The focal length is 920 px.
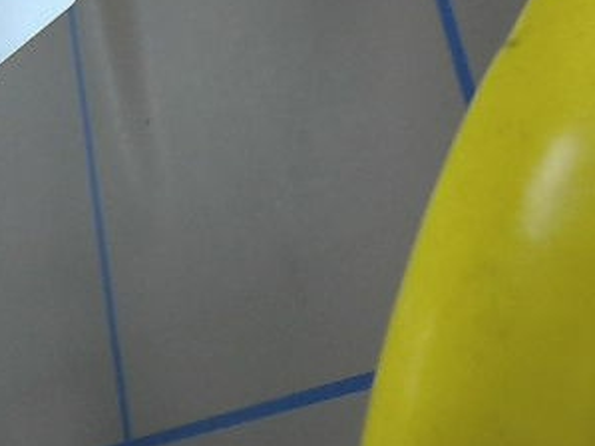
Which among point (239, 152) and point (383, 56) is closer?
point (383, 56)

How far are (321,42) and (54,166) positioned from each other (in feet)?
1.224

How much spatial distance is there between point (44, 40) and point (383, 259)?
0.498m

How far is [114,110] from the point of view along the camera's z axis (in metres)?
0.830

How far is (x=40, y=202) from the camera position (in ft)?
3.027

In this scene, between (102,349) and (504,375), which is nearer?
(504,375)

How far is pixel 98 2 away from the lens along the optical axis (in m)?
0.854

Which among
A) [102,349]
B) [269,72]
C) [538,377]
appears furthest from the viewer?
[102,349]

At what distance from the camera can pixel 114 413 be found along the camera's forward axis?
81.5 centimetres

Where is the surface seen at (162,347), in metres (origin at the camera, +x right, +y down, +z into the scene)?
(-0.106, 0.098, 0.766)

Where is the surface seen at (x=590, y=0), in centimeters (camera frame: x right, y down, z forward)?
(4.3, -3.2, 12.8)

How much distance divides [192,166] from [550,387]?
2.112 feet

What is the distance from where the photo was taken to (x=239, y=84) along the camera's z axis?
700 millimetres

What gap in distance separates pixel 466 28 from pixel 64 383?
52.8 centimetres

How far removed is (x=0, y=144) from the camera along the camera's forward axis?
3.243 feet

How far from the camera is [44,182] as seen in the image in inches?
36.12

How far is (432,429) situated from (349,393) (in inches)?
19.56

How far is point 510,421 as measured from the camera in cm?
11.3

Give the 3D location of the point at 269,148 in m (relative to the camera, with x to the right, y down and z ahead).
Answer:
(-0.020, -0.054, 0.673)

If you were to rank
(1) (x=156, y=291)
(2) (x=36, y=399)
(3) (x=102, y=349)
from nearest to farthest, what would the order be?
1. (1) (x=156, y=291)
2. (3) (x=102, y=349)
3. (2) (x=36, y=399)

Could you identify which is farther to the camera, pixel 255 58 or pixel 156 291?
pixel 156 291

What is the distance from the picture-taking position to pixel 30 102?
944 mm

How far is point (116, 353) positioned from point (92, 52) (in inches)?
10.69
